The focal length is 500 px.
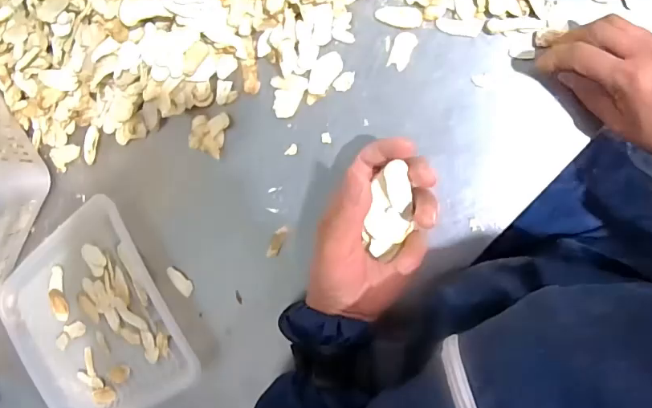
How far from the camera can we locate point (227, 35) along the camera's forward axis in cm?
40.3

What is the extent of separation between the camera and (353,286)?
0.368m

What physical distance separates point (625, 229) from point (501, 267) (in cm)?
17.2

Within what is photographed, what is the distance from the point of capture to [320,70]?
1.333 feet

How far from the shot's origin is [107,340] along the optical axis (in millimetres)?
485

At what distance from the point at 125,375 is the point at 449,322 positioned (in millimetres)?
351

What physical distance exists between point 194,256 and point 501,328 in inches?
11.97

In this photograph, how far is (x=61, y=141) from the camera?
1.571ft

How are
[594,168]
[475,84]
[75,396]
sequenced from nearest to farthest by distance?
[475,84] < [594,168] < [75,396]

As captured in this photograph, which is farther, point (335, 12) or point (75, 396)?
point (75, 396)

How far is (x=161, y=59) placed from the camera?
38.4 centimetres

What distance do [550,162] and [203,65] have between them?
0.309 metres

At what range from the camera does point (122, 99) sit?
444 millimetres

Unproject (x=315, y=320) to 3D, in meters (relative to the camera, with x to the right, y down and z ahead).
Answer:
(-0.010, 0.090, 0.379)

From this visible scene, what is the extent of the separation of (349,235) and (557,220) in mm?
212

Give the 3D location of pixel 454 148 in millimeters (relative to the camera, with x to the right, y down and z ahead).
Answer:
(103, -45, 390)

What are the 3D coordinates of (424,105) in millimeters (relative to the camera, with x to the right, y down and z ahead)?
(79, -80, 393)

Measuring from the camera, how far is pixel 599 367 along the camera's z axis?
0.190 m

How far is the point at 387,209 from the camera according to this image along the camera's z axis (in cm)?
35.9

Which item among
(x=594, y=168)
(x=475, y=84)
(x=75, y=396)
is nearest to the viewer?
(x=475, y=84)

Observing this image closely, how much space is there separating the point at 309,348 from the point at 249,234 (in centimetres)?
11.9
